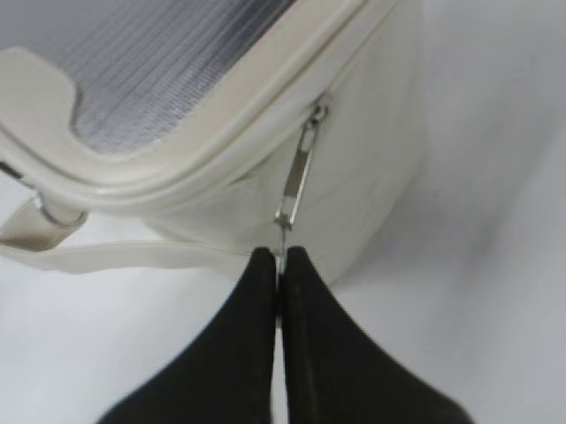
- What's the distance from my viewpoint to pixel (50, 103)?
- 4.9 in.
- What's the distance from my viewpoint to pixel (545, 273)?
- 8.4 in.
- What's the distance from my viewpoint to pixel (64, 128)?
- 4.7 in.
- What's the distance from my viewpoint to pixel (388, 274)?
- 9.3 in.
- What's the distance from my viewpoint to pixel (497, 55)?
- 10.2 in.
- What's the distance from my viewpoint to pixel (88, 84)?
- 4.9 in.
